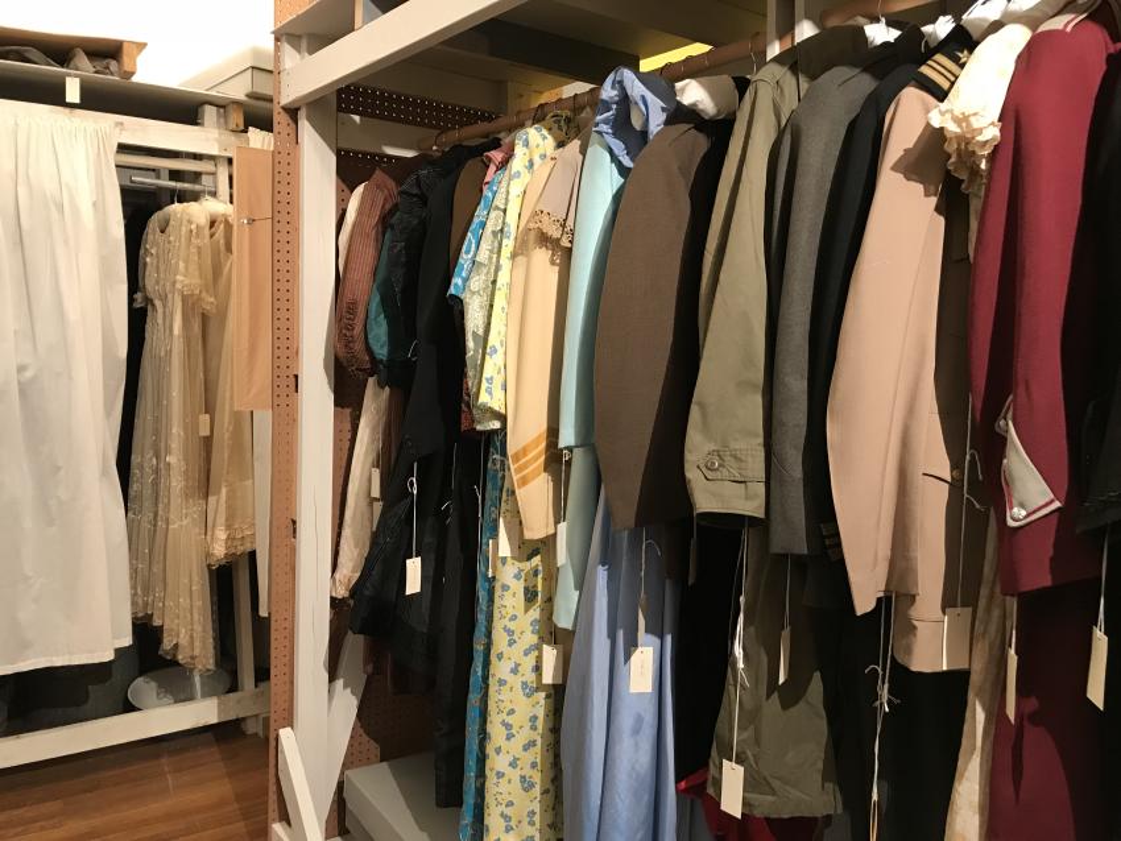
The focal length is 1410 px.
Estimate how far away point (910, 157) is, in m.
1.679
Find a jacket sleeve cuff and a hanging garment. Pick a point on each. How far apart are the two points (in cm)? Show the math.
Jacket sleeve cuff: pixel (1022, 479), depth ≈ 155.0 cm
Hanging garment: pixel (906, 397), depth ≈ 170.4 cm
Offset in the image plane ≈ 12.9 cm
Depth offset = 170.4 - 155.0 = 15.4 cm
Straight-line distance = sqrt(offset in the image plane^2 + depth offset^2) = sqrt(12.9^2 + 15.4^2) = 20.1 cm
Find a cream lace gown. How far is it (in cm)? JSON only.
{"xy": [172, 438], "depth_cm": 376.0}
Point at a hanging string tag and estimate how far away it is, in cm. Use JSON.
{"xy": [731, 765], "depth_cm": 187.4}
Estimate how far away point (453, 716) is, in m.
2.627
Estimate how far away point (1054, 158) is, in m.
1.562
